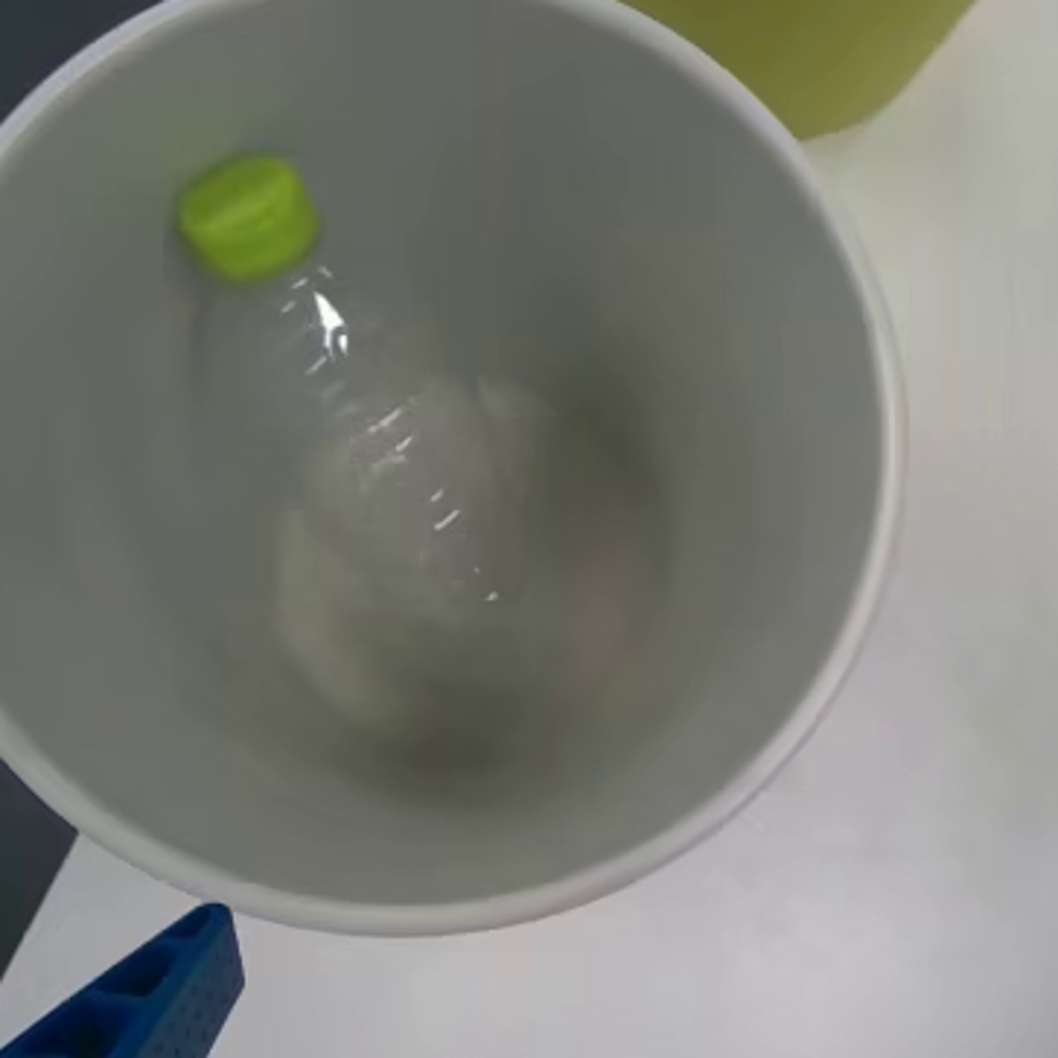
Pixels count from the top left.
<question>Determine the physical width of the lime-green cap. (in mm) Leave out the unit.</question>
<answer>33</answer>
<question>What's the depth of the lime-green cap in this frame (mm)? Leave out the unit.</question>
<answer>279</answer>
